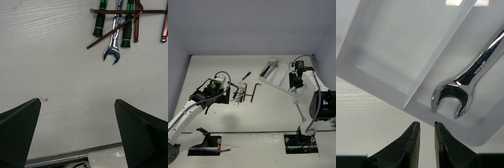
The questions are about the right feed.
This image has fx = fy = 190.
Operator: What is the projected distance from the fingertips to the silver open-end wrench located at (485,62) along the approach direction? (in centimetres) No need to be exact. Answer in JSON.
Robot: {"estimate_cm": 8}
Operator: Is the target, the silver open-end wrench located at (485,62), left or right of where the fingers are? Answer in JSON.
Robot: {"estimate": "right"}
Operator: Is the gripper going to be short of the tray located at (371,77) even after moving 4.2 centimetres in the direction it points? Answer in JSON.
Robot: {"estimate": true}
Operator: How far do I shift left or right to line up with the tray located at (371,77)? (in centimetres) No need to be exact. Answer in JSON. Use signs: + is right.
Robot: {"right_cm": -6}
